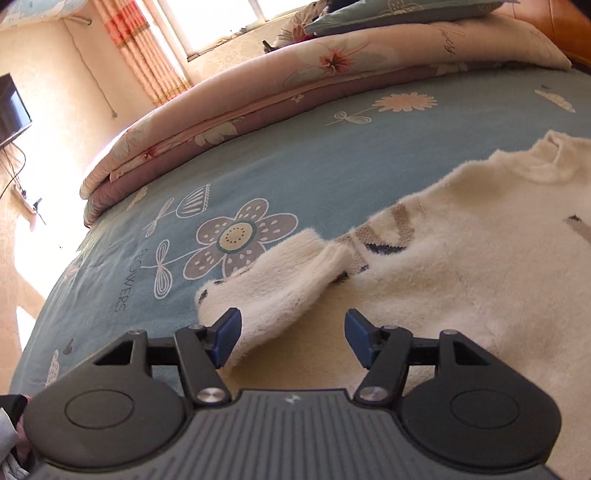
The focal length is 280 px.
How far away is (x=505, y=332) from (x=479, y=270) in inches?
2.38

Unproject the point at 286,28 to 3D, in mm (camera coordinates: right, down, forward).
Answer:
(-26, -1003, 950)

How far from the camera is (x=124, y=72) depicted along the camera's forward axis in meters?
1.69

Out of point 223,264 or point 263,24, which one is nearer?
point 223,264

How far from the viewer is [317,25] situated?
2.007 ft

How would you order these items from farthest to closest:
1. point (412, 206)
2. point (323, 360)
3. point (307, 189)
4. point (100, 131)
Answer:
1. point (100, 131)
2. point (307, 189)
3. point (412, 206)
4. point (323, 360)

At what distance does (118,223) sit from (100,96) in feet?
5.97

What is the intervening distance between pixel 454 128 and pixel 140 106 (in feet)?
8.15

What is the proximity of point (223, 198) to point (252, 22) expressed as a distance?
6.988ft

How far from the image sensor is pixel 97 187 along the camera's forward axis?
84.7 centimetres

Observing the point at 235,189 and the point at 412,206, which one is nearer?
the point at 412,206

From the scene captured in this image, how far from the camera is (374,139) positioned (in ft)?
1.41

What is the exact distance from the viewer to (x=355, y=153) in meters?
0.41

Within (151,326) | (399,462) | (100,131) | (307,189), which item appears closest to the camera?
(399,462)

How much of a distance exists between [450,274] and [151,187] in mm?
822

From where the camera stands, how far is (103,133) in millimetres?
1597

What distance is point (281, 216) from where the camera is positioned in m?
0.37

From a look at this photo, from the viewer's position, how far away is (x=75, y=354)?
33.8cm

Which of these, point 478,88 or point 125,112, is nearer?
point 478,88

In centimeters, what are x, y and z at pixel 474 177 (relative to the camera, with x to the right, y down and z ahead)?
(19.8, -7.8, 24.5)

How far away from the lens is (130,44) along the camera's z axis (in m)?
1.49

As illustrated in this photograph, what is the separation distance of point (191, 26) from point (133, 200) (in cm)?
196.4

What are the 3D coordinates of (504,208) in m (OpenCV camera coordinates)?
(0.221, -0.043, 0.221)
